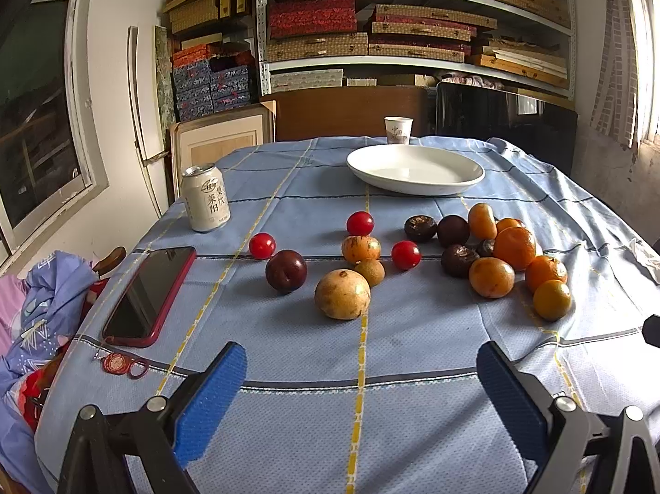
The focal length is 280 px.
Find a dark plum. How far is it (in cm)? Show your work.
Position in the image: (286, 270)
Edges: (271, 286), (301, 256)
Size in pixels = sqrt((301 - 271)**2 + (286 - 256)**2) = 42 px
Physical size ~ 4.0 cm
Distance from the camera = focal length * physical size / size in pixels = 280 * 4.0 / 42 = 26.7 cm
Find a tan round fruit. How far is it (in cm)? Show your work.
Position in the image: (343, 294)
Edges: (314, 294), (370, 294)
Size in pixels = 370 - 314 = 56 px
Physical size ~ 4.6 cm
Distance from the camera = focal length * physical size / size in pixels = 280 * 4.6 / 56 = 23.0 cm
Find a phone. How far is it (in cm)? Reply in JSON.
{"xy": [151, 294], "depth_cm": 24.7}
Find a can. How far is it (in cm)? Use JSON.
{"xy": [204, 198], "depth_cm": 33.6}
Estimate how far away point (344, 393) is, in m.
0.17
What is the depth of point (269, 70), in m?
1.19
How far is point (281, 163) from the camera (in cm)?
60.4
